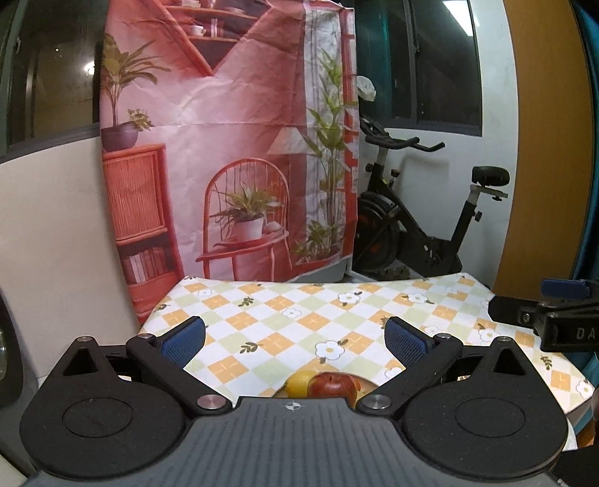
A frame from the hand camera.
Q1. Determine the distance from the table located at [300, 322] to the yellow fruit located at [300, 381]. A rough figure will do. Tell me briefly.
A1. Estimated: 0.23m.

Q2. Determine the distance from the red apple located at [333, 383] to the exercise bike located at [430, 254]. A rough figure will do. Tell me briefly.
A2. Estimated: 1.21m.

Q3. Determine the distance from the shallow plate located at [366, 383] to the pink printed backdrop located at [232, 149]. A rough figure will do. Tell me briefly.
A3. Estimated: 0.89m.

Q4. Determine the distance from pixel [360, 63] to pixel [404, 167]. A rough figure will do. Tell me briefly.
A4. Estimated: 0.96m.

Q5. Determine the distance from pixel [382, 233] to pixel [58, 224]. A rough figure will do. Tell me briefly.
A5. Estimated: 1.65m.

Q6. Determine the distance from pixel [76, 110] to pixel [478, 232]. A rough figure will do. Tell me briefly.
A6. Estimated: 2.13m.

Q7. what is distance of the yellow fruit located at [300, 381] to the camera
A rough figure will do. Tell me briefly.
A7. About 0.37m from the camera.

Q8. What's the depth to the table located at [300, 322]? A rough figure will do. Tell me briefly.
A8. Maybe 0.59m.

